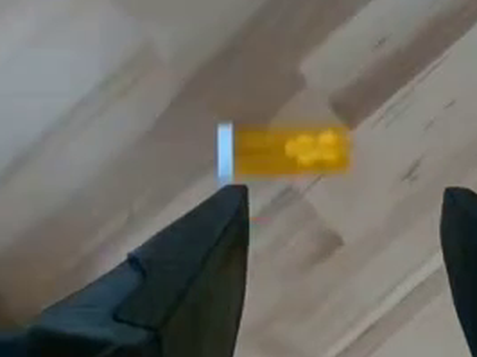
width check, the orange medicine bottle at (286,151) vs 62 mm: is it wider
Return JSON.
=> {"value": false}
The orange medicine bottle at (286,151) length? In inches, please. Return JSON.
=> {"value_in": 2.6}
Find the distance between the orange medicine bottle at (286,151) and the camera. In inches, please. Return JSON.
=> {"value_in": 11.6}
